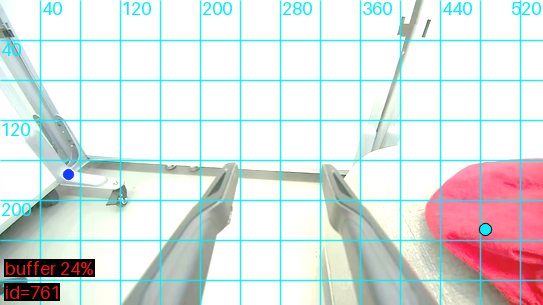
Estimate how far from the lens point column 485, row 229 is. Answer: 0.135m
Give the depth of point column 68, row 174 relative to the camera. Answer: 0.614m
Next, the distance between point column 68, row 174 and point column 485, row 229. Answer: 0.902m
